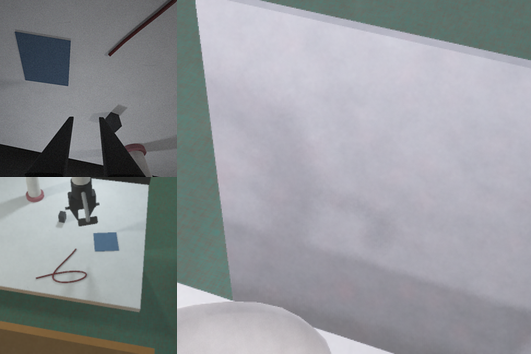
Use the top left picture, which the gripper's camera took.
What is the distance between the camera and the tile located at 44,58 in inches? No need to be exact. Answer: Roughly 8 inches.
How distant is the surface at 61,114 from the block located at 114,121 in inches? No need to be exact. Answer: Roughly 6 inches.
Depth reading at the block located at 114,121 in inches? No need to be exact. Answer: Roughly 11 inches.
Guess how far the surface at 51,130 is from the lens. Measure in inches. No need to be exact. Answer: Roughly 14 inches.
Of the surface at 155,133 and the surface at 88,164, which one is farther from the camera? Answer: The surface at 88,164.
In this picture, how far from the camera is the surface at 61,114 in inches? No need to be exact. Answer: Roughly 12 inches.
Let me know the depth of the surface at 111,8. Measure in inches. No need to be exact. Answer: Roughly 7 inches.
